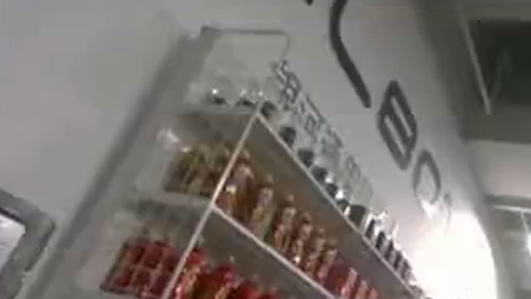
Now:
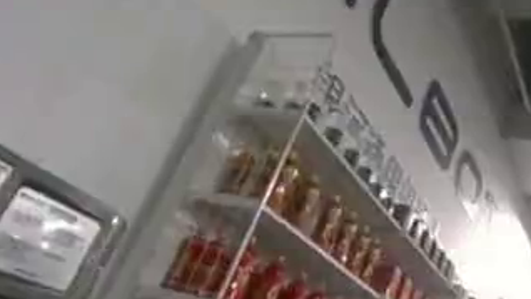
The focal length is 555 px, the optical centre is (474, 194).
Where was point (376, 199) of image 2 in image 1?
[332, 200]
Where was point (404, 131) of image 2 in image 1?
[362, 130]
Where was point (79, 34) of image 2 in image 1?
[12, 22]
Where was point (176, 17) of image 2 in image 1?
[120, 8]
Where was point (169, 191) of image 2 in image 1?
[110, 190]
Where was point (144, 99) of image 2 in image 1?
[84, 93]
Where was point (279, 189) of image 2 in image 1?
[230, 189]
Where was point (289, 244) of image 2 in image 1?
[239, 245]
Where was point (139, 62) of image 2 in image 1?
[79, 54]
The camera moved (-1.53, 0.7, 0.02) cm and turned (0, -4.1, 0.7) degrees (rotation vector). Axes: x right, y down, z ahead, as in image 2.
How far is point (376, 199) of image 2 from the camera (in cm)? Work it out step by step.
In image 1: (332, 200)
Lens distortion: small
With the camera's turn undone = (332, 200) rotated by (0, 4.1, -0.7) degrees = (374, 201)
Parallax in x = 374 - 376 = -2 px, too small to triangulate
Estimated depth: about 225.7 cm
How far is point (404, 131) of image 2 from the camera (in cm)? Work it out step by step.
In image 1: (362, 130)
Lens distortion: small
With the camera's turn undone = (362, 130) rotated by (0, 4.1, -0.7) degrees = (402, 132)
Parallax in x = 402 - 404 = -2 px, too small to triangulate
Estimated depth: about 325.5 cm
